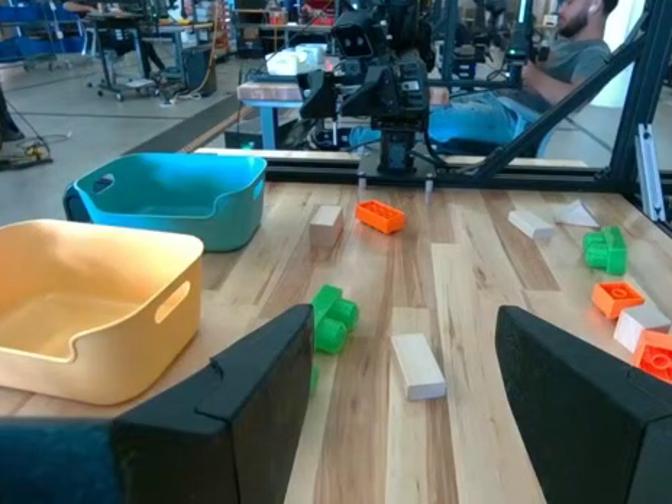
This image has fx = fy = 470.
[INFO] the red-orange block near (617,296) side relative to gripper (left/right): right
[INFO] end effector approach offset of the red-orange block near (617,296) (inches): 12.0
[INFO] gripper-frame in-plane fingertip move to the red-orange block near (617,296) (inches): right by 8.7 / down by 5.5
